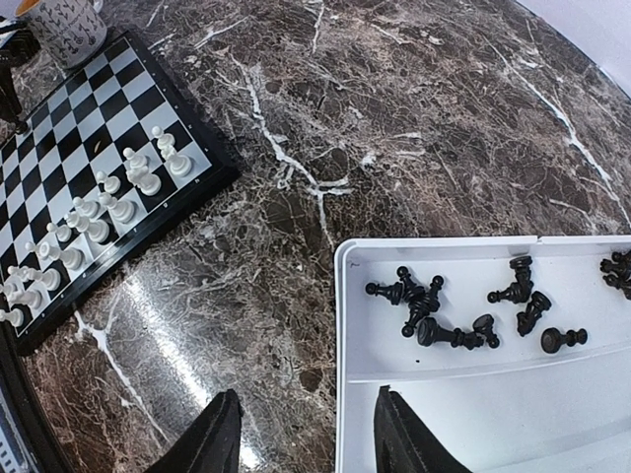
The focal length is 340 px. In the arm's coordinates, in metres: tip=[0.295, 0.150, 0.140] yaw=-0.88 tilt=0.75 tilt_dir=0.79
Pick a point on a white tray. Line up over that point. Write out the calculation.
White tray: pixel (511, 408)
Going straight down, the gripper lands at: (324, 369)
Gap right in the picture: about 0.133 m
Gap up in the picture: about -0.039 m
Picture right, in the arm's axes = (cos(yaw), sin(yaw)) = (cos(-0.88), sin(-0.88)) = (0.637, -0.771)
Picture up, in the arm's axes = (-sin(yaw), cos(yaw)) = (0.771, 0.637)
Move = gap right * picture right + gap up * picture up = 0.133 * (0.637, -0.771) + (-0.039) * (0.771, 0.637) = (0.055, -0.127) m
New position = tip + move = (0.295, 0.150) + (0.055, -0.127) = (0.350, 0.023) m
Distance to move = sqrt(0.055^2 + (-0.127)^2) = 0.138 m
Lined up before moving (within 0.02 m)? 0.138 >= 0.02, so no
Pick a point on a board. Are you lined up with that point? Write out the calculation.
Board: pixel (104, 110)
Going straight down, the gripper lands at: (324, 369)
Gap right in the picture: about -0.221 m
Gap up in the picture: about 0.232 m
Picture right, in the arm's axes = (cos(yaw), sin(yaw)) = (cos(-0.88), sin(-0.88)) = (0.637, -0.771)
Picture up, in the arm's axes = (-sin(yaw), cos(yaw)) = (0.771, 0.637)
Move = gap right * picture right + gap up * picture up = -0.221 * (0.637, -0.771) + 0.232 * (0.771, 0.637) = (0.038, 0.318) m
New position = tip + move = (0.295, 0.150) + (0.038, 0.318) = (0.333, 0.468) m
Distance to move = sqrt(0.038^2 + 0.318^2) = 0.320 m
Lined up (within 0.02 m)? 0.320 >= 0.02, so no
